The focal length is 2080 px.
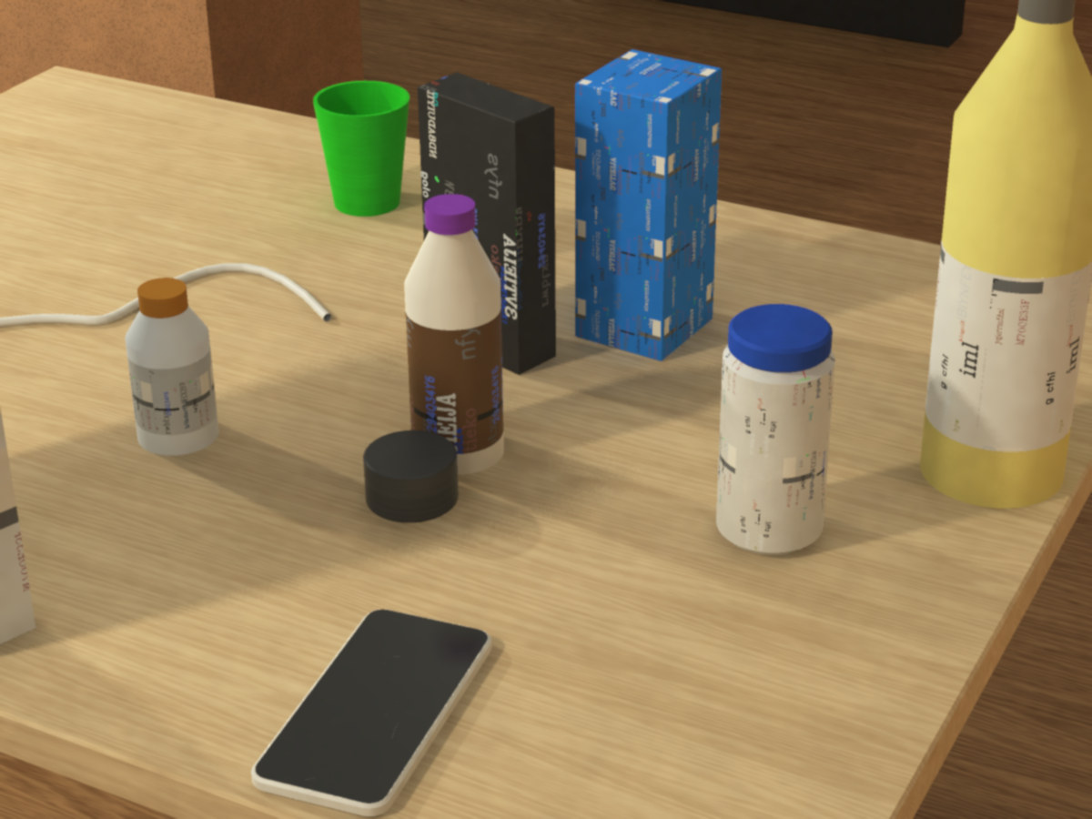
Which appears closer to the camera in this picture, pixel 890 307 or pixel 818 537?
pixel 818 537

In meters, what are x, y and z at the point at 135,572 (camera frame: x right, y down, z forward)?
(-0.238, 0.095, 1.202)

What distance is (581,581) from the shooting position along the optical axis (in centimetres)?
119.2

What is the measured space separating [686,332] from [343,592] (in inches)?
14.43

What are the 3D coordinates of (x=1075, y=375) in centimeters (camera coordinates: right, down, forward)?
(31.4, -2.0, 123.2)

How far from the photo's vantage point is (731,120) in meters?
3.715

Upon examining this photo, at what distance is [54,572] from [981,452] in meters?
0.550

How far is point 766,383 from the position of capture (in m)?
1.150

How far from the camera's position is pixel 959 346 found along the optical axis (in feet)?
3.993

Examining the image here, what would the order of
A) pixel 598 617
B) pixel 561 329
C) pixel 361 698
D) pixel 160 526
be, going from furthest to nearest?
pixel 561 329
pixel 160 526
pixel 598 617
pixel 361 698

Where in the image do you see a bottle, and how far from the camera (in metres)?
(1013, 270), 1.176 metres

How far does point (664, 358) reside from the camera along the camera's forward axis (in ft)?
4.657

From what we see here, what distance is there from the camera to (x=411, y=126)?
12.141 feet

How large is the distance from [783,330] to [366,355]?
1.213ft

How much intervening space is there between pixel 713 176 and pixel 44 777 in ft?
3.740

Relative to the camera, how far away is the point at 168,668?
1124 millimetres

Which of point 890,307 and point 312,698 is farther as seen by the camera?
point 890,307

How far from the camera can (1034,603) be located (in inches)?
95.82
